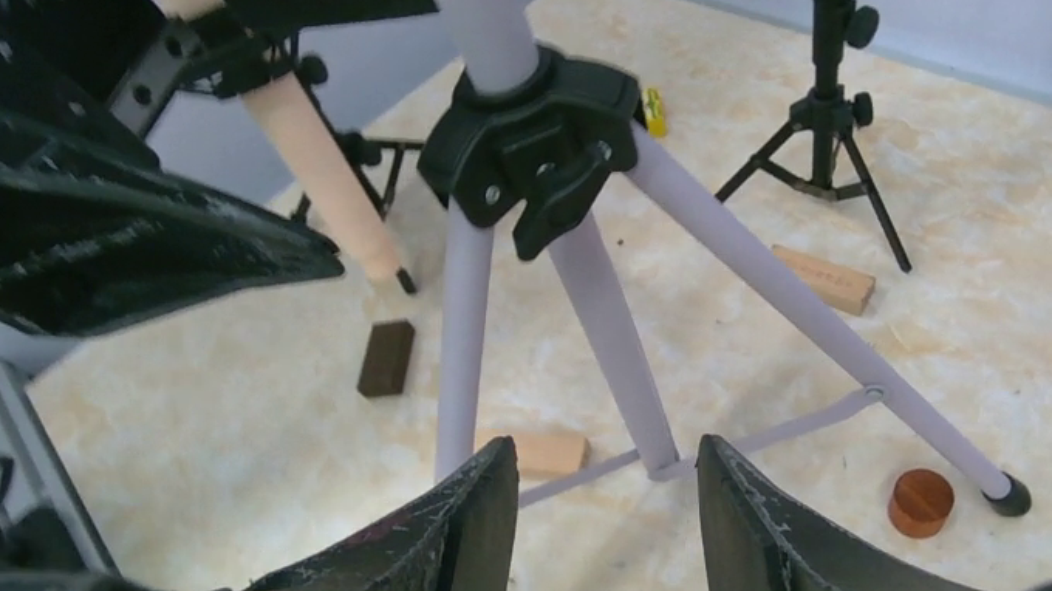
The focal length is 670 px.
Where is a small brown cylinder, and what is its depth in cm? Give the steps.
Position in the image: (922, 492)
Edge pixels: (910, 535), (932, 471)
Apparent size = √((932 − 910)² + (535 − 471)²) = 68 px
Physical size ≈ 3.6 cm
Distance = focal length × physical size / apparent size = 670 × 3.6 / 68 = 35.5 cm
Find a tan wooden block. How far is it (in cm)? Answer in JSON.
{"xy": [840, 285], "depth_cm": 44.2}
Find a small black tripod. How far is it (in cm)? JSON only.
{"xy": [823, 113], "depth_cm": 42.7}
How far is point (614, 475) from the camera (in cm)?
41.7
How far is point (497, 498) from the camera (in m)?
0.118
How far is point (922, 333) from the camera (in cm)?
42.6
